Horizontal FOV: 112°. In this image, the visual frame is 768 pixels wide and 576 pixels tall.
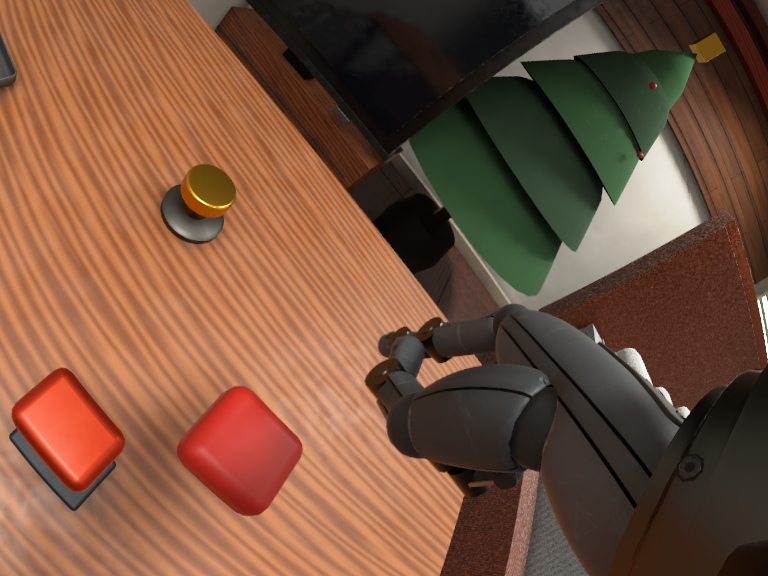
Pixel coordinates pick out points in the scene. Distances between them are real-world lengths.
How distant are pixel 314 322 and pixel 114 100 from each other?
434 mm

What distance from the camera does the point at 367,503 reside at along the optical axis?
453 millimetres

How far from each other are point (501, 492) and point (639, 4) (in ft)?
9.391

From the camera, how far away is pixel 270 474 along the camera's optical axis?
0.471 ft

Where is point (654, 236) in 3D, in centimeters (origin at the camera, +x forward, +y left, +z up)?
(242.1, -199.5, 38.0)

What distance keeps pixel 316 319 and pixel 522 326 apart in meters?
0.460

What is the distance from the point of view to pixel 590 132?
1.327m

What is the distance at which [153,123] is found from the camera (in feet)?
1.506

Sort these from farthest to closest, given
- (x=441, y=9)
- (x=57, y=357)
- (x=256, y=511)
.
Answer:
(x=441, y=9), (x=57, y=357), (x=256, y=511)

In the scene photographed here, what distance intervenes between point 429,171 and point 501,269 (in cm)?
49.5

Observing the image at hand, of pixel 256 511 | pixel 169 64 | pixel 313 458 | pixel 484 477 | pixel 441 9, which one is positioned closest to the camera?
pixel 484 477

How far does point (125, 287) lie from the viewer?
0.351 metres

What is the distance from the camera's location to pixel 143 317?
1.164ft

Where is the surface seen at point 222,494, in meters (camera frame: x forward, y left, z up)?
(0.131, 0.063, -0.081)

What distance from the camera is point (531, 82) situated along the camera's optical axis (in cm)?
153.2

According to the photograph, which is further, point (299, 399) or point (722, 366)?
point (722, 366)

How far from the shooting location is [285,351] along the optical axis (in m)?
0.476

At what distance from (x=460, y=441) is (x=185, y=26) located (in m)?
0.859

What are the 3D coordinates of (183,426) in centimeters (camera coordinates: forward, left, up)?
(33.8, 19.7, -13.6)

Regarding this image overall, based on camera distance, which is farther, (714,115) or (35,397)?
(714,115)

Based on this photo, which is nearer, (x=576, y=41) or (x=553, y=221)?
(x=553, y=221)

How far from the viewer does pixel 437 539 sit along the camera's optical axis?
50.4 cm

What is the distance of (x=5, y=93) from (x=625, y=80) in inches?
74.30
